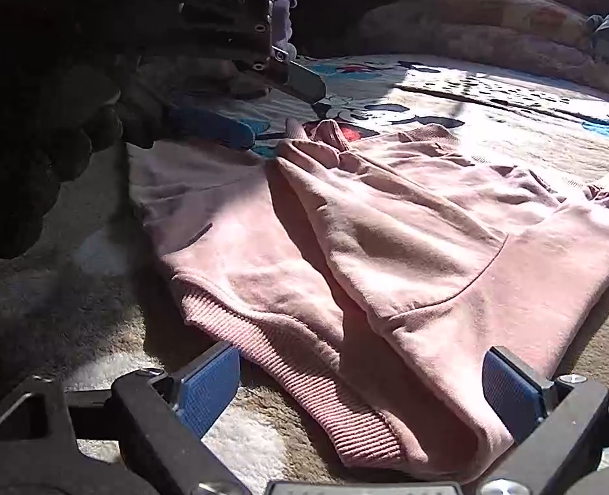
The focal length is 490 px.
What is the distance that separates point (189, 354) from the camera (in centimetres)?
20.9

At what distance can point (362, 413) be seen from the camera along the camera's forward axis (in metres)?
0.172

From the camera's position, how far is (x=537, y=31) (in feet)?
4.027

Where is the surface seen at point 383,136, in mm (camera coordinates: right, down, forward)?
(79, -113, 486)

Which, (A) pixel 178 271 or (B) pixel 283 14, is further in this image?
(B) pixel 283 14

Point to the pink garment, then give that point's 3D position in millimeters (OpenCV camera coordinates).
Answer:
(400, 239), at (53, -4, 266)

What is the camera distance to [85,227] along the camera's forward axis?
0.313m

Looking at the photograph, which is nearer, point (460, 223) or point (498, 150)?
point (460, 223)

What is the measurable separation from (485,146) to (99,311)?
41.6 centimetres

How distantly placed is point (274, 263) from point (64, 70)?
5.75 inches

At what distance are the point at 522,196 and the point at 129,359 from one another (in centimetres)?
29.6

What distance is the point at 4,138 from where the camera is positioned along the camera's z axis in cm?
16.3

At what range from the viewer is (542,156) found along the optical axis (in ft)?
1.534

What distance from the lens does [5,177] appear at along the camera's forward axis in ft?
0.540

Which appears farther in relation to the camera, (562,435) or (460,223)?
(460,223)

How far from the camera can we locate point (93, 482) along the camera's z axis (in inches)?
2.24

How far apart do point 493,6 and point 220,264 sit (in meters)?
1.446

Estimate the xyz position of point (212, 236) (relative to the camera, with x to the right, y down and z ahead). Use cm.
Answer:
(-5.3, -0.6, 27.8)
